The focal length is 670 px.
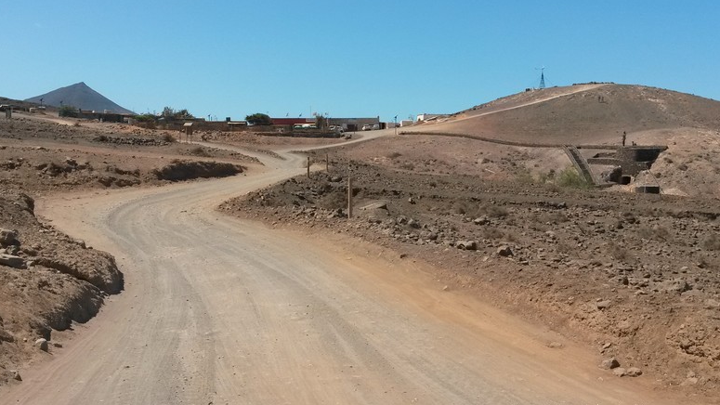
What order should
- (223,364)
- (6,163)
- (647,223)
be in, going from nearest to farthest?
(223,364) → (647,223) → (6,163)

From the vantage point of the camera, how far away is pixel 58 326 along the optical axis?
9889 millimetres

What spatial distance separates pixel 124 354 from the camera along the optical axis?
30.0 feet

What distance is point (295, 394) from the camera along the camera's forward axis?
7.71m

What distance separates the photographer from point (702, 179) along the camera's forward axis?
5856 cm

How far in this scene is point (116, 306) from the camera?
1203 centimetres

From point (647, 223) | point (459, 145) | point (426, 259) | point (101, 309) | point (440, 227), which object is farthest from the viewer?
point (459, 145)

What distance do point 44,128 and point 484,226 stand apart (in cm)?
4584

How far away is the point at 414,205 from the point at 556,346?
14.1 meters

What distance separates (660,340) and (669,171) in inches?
2289

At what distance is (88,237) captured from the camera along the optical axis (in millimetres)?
19453

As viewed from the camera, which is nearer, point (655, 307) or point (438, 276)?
point (655, 307)

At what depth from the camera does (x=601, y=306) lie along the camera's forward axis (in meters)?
10.1

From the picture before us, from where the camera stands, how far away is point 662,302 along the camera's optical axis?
957 centimetres

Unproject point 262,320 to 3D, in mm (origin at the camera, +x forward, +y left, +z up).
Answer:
(10879, 1577, -1911)

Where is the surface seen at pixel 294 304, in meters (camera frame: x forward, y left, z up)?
(11.91, 1.17, -1.80)

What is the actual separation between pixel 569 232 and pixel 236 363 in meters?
13.6

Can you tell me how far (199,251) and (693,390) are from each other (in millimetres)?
12500

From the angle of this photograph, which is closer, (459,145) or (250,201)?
(250,201)

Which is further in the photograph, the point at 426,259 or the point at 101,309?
the point at 426,259

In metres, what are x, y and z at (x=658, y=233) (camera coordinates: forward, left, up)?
(21.02, -9.25, -0.96)

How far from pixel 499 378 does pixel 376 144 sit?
64.3 m

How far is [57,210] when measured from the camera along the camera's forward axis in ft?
81.3
